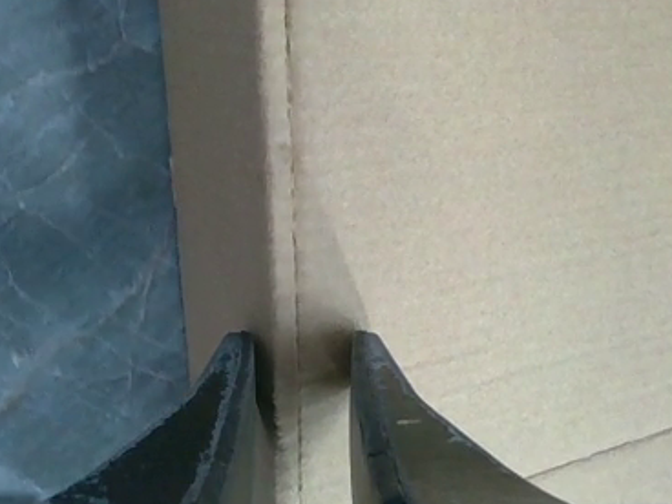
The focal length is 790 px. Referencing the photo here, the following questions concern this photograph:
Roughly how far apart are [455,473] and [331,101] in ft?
0.235

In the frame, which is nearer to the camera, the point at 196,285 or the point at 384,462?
the point at 384,462

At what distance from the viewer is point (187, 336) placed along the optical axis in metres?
0.191

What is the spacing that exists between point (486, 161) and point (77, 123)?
0.288ft

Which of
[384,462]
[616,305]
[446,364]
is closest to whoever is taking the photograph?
[384,462]

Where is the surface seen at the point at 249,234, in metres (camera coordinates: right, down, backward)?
(-0.015, -0.003, -0.139)

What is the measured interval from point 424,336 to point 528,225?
0.103 feet

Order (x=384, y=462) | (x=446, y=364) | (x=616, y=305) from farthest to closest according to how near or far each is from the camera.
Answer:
1. (x=616, y=305)
2. (x=446, y=364)
3. (x=384, y=462)

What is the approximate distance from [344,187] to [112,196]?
0.066 meters

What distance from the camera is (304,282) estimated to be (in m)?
0.137

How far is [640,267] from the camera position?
0.179 metres

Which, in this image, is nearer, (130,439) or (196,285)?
(196,285)

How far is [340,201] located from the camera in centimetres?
13.7

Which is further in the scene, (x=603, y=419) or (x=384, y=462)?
(x=603, y=419)

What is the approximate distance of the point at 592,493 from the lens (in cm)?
18.7

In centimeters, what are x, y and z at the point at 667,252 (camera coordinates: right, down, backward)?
(7.6, 0.0, -18.2)

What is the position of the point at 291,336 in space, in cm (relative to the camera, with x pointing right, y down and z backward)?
(-0.8, 1.5, -13.8)

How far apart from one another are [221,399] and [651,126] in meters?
0.115

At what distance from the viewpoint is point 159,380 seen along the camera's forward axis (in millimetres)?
195

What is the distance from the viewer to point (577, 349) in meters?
0.175

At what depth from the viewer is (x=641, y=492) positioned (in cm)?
19.6

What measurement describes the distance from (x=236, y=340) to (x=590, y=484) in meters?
0.101

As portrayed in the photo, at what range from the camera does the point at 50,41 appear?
16.3 cm
